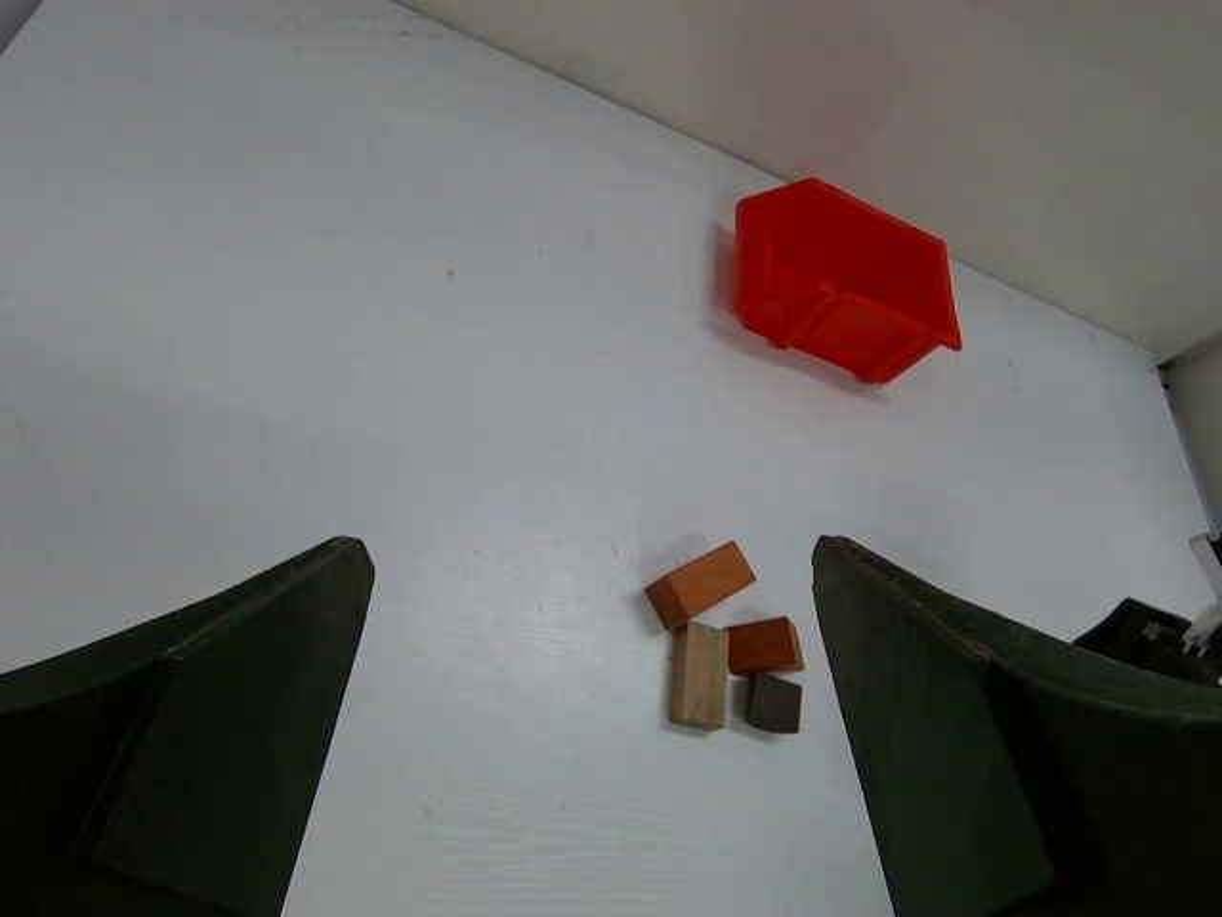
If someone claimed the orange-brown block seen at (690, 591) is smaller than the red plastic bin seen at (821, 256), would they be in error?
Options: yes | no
no
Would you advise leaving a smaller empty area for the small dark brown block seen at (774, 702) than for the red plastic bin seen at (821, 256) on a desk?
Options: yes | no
yes
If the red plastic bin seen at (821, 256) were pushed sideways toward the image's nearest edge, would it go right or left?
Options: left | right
right
